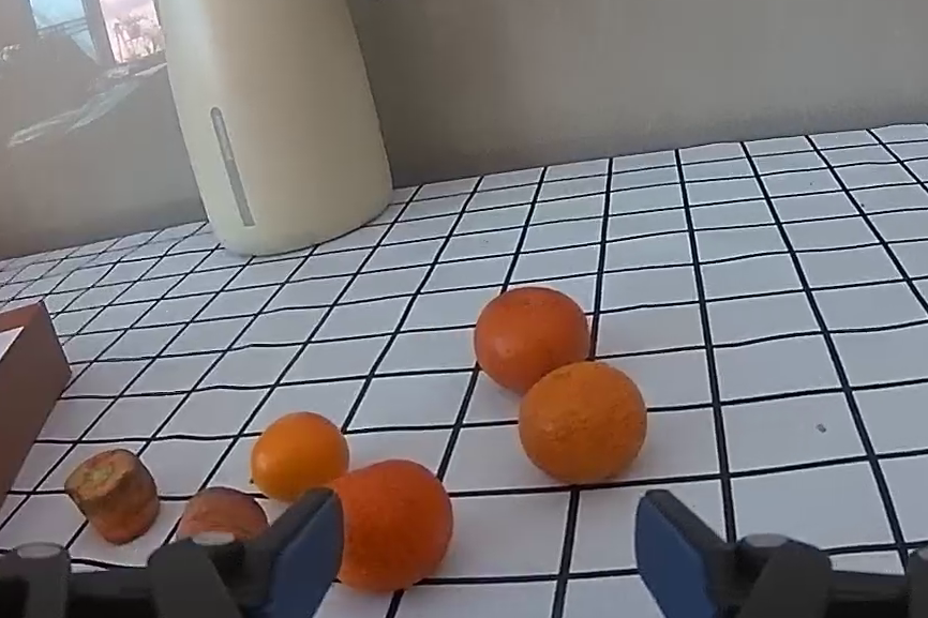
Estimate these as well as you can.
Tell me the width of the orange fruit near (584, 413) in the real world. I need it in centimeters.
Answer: Maybe 3.9 centimeters.
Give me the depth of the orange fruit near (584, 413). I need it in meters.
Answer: Estimated at 0.234 meters.
